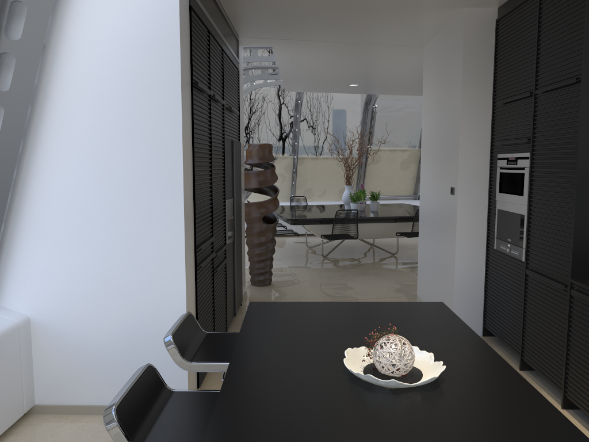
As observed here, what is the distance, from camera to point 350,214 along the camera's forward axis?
8.29m

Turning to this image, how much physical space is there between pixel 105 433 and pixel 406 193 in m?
10.0

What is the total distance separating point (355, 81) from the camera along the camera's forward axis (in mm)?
8258

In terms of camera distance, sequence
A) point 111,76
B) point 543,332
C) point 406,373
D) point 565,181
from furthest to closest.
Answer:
point 543,332 > point 565,181 > point 111,76 > point 406,373

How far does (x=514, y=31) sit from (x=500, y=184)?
1.21 metres

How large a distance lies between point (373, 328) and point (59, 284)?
201 centimetres

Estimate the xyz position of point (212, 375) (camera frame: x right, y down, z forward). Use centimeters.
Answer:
(-61, 115, 381)

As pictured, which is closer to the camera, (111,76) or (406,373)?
(406,373)

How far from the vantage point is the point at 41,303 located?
315cm

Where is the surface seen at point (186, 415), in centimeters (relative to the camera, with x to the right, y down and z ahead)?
(-36, 64, 169)

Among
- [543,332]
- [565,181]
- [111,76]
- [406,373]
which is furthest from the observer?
[543,332]

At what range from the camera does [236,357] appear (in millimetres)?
1889

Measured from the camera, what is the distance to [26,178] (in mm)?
3070

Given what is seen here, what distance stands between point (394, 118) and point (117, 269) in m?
9.23

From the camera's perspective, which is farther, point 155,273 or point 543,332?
point 543,332

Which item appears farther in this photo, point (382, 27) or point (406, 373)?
point (382, 27)

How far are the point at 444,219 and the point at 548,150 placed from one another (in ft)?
5.18

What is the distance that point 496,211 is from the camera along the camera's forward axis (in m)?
4.36

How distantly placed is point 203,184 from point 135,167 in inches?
25.9

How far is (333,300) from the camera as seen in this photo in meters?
5.90

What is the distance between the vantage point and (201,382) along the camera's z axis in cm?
356

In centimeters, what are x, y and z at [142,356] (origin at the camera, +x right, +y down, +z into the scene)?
(-95, 84, 317)

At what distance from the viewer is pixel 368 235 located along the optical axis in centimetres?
851
